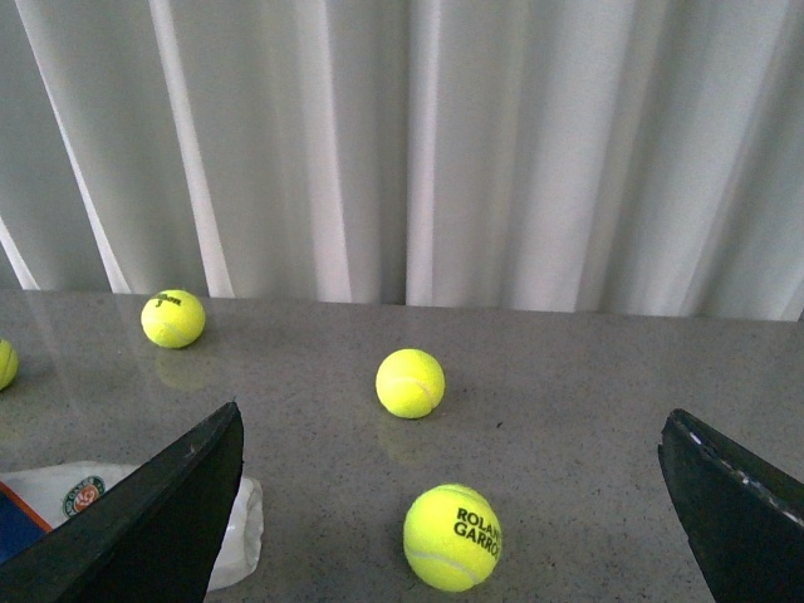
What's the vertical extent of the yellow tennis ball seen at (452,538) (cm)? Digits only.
6.7
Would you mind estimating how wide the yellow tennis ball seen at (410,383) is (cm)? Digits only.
6.6
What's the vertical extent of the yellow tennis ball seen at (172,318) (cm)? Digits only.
6.4
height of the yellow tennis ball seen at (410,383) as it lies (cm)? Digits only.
6.2
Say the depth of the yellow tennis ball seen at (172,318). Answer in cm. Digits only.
57.3
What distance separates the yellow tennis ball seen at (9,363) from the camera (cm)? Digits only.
53.3
